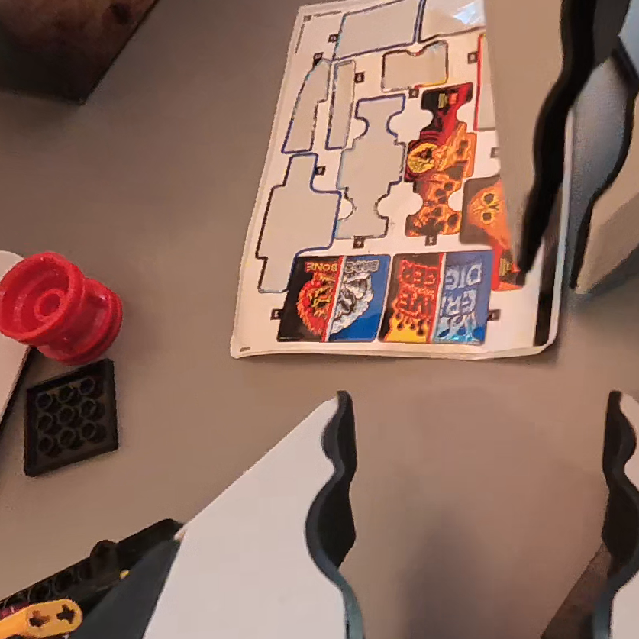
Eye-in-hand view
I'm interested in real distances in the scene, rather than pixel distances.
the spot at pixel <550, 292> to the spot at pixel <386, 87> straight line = 4 inches.
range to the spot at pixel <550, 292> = 7 inches.
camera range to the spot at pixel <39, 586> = 7 inches.
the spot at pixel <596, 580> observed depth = 5 inches.
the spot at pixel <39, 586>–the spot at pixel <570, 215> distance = 7 inches.
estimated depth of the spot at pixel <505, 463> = 6 inches.
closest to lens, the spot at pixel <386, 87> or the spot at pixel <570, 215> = The spot at pixel <570, 215>.
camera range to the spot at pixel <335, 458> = 4 inches.
